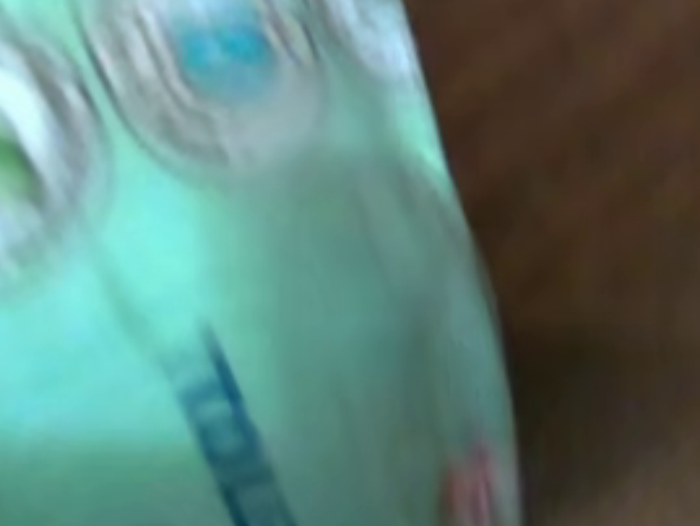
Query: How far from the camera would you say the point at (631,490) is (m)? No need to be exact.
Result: Looks like 0.12 metres.
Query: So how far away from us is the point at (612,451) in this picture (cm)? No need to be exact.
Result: Around 11 centimetres.
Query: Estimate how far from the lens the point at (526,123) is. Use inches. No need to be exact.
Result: 4 inches, roughly.
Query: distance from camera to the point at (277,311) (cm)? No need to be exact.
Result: It's about 5 centimetres away.
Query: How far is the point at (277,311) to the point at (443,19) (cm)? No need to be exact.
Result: approx 5 centimetres
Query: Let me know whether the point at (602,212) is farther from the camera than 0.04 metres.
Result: Yes.
